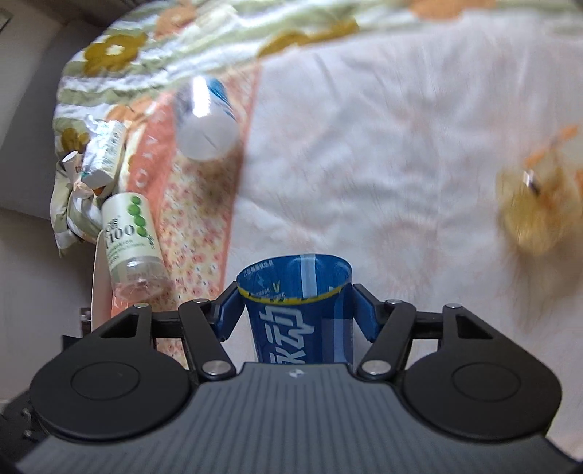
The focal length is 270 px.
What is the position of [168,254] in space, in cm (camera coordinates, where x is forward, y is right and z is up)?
(27.7, -13.9, -3.0)

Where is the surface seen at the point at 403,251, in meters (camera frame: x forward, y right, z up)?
(0.182, 0.078, -0.017)

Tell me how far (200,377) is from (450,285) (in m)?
0.171

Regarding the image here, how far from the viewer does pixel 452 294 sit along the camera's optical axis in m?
0.162

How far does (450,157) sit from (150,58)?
1066 millimetres

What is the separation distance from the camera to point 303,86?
0.802ft

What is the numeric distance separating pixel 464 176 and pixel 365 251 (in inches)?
3.78

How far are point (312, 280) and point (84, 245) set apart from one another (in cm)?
131.5

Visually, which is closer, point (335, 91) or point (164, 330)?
point (164, 330)

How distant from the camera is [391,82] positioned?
0.207 m

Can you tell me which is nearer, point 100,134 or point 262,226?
point 262,226

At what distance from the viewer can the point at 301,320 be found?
4.28 inches

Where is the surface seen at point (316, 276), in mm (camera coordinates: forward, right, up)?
(150, 12, -27)

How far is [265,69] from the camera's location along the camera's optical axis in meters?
0.272

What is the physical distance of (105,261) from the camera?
0.293 meters

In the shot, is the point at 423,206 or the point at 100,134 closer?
the point at 423,206

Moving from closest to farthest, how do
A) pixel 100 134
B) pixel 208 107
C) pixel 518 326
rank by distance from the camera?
pixel 518 326 → pixel 208 107 → pixel 100 134

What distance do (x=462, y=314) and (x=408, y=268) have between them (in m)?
0.103

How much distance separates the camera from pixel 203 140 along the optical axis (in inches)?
9.39

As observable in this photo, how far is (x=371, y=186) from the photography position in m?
0.200

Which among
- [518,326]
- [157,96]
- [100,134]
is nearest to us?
[518,326]

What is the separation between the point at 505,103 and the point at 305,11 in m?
0.583

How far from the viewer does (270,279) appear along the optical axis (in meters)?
0.150
